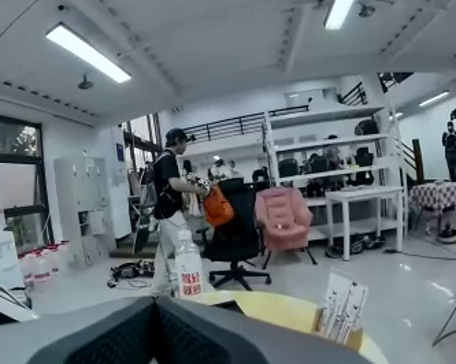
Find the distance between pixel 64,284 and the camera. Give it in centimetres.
191.3 cm
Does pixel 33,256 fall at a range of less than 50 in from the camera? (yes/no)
no
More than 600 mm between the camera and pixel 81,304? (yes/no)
yes
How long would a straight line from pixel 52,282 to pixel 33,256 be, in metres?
0.441 m
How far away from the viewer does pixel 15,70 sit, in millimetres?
1566 mm
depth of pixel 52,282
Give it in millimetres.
1827 mm
